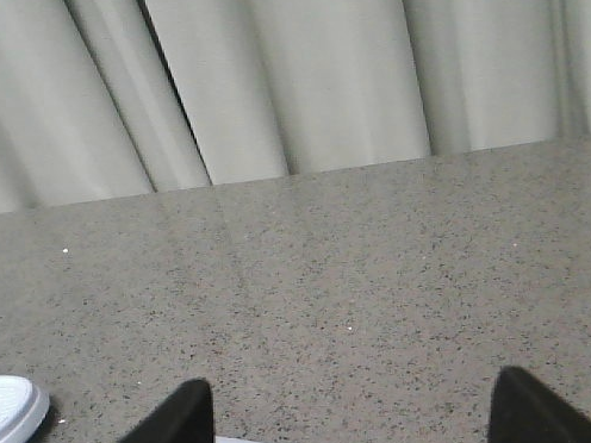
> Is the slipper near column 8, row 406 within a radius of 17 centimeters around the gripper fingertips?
Nope
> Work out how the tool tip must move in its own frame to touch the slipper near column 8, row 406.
Left 22.1 centimeters; down 15.4 centimeters; forward 22.7 centimeters
